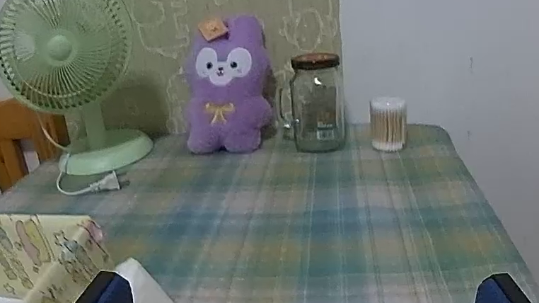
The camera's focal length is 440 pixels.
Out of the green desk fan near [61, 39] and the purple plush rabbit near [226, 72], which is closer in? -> green desk fan
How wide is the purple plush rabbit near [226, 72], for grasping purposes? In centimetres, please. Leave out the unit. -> 11.7
